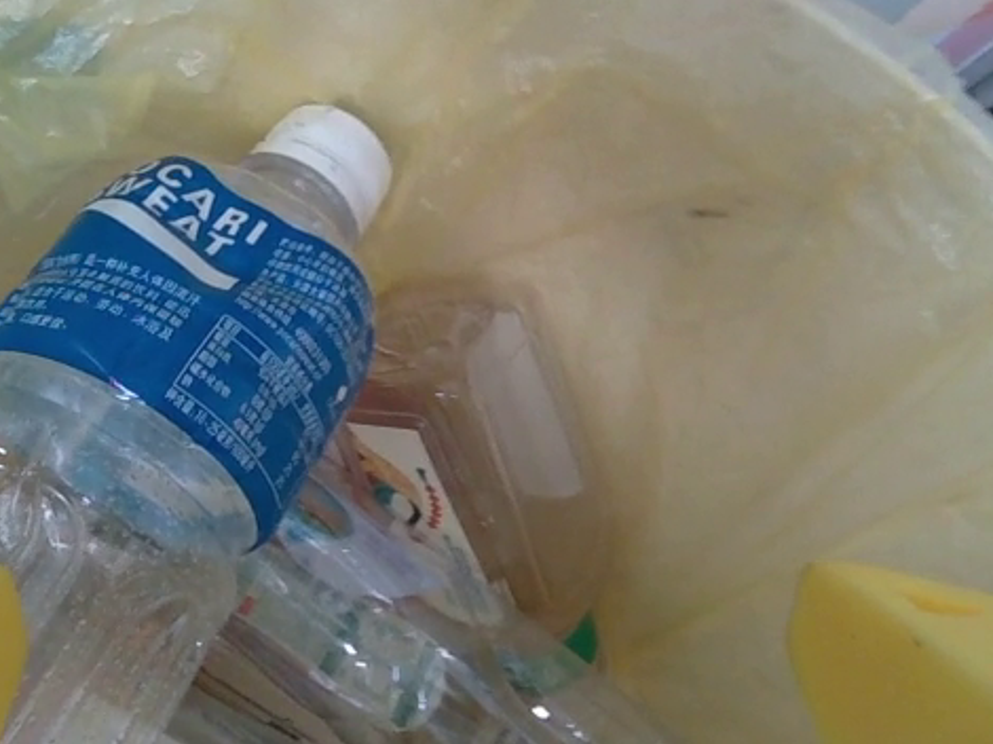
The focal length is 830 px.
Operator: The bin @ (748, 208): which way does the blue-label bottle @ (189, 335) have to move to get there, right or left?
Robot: right
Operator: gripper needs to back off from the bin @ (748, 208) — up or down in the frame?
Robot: down
